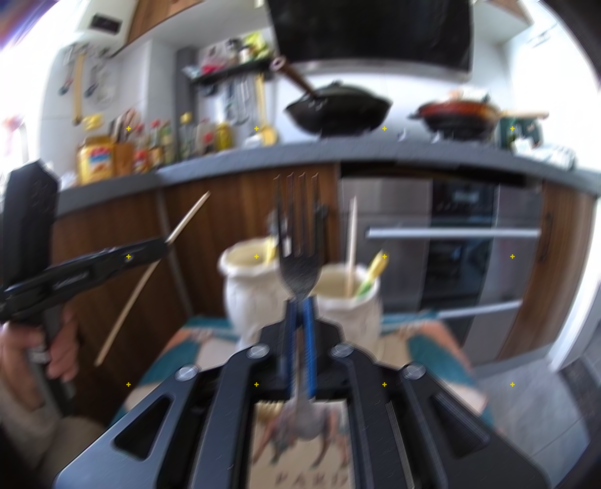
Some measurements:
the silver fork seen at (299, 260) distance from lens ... 13.0 centimeters.
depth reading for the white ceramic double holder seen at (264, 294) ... 21.4 centimeters.
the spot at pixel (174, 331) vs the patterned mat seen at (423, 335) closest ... The patterned mat seen at (423, 335).
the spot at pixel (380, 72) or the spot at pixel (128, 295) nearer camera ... The spot at pixel (128, 295).
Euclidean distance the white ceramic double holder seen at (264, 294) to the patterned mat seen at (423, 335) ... 24.1 centimeters.
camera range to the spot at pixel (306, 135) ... 94.7 centimeters.
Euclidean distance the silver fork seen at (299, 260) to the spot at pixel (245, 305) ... 11.1 centimeters.
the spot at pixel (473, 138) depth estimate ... 54.2 centimeters.
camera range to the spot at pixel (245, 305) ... 21.6 centimeters.
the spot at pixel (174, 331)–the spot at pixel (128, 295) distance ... 21.0 centimeters.
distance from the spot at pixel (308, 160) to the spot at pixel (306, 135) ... 61.3 centimeters.
